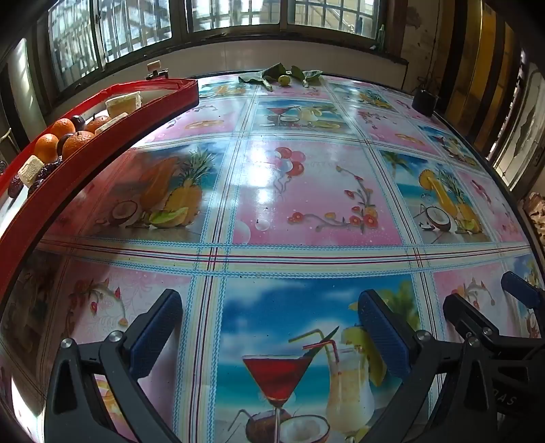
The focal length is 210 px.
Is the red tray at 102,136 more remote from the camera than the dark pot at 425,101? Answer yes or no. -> no
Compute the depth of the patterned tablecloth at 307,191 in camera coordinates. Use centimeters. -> roughly 16.3 centimeters
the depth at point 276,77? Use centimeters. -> roughly 37.2 centimeters
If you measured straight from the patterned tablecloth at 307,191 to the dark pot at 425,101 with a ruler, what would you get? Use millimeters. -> roughly 450 millimeters
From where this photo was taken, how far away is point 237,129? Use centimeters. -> roughly 22.8 centimeters
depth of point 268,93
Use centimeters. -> roughly 31.7 centimeters
